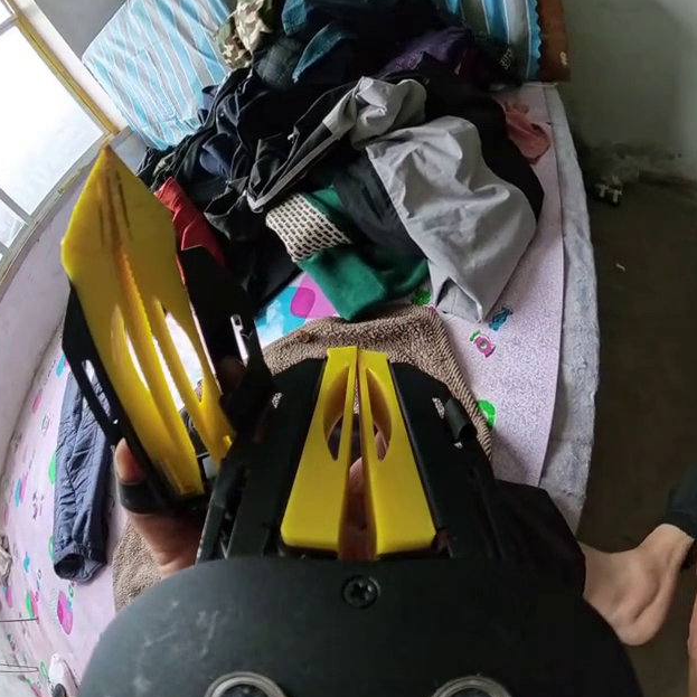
Which is nearer to us in this shot, pixel x=272, y=107 or pixel x=279, y=227? Tell me briefly.
=> Pixel x=279, y=227 is the nearer one.
From where this photo was taken, how far away is pixel x=600, y=231? Tell me briefly.
=> That's 1353 millimetres.
hey which is further back, pixel x=526, y=318 or pixel x=570, y=113
Tell me briefly.
=> Pixel x=570, y=113, I'd say.
In the actual world, pixel x=388, y=134 is how far from pixel x=526, y=318? Tell me briefly.
=> About 459 millimetres.
Which sits further from the lens, pixel x=388, y=134 or pixel x=208, y=146? Tell me briefly.
=> Pixel x=208, y=146 is more distant.
